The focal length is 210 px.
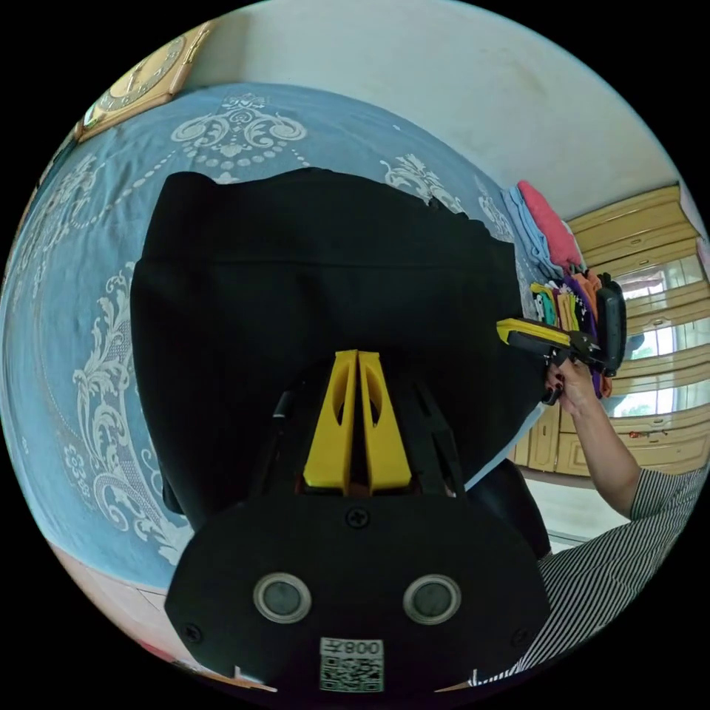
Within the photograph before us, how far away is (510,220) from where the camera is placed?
593 mm

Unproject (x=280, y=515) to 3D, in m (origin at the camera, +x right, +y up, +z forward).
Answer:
(-0.022, -0.044, 0.047)

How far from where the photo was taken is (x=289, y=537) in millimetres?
41

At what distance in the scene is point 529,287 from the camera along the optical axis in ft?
1.767

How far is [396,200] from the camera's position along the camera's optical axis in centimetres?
19.9

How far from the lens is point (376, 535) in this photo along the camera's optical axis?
4.3 centimetres

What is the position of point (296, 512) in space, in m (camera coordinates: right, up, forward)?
(-0.017, -0.043, 0.048)

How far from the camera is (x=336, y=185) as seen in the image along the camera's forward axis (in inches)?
6.69

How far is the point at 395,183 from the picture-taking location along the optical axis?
30.1cm

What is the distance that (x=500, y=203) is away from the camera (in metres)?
0.581

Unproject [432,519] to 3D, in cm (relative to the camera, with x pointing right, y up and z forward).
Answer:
(2.1, -4.5, 4.6)

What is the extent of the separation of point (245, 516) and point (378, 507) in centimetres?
3.9

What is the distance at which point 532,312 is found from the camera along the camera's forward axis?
518 millimetres
